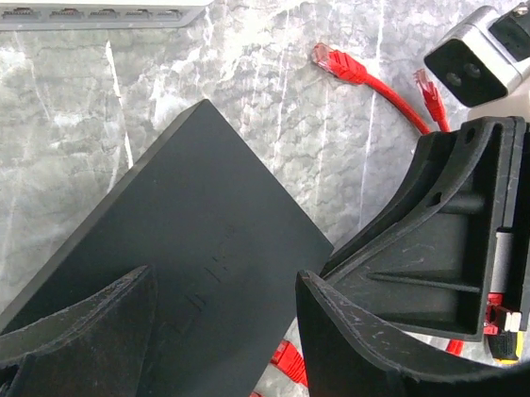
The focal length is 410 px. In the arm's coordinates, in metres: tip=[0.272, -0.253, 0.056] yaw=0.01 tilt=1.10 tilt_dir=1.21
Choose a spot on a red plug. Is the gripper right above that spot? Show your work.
Red plug: at (289, 362)
Spot straight below the gripper: (197, 275)
Error right in the picture ≈ 0.066 m
Error up in the picture ≈ -0.046 m
Picture right, in the arm's axes = (cos(yaw), sin(yaw)) = (cos(0.01), sin(0.01)) = (1.000, 0.010)
Picture up, in the arm's axes = (-sin(yaw), cos(yaw)) = (-0.010, 1.000)
Move = error right · picture right + error up · picture up = 0.066 · (1.000, 0.010) + (-0.046) · (-0.010, 1.000) = (0.066, -0.045) m
New position = tip + move = (0.272, -0.253) + (0.066, -0.045) = (0.338, -0.298) m
Length of the move = √(0.066² + (-0.045)²) = 0.080 m
Lined up (within 0.02 m)? 0.080 ≥ 0.02, so no
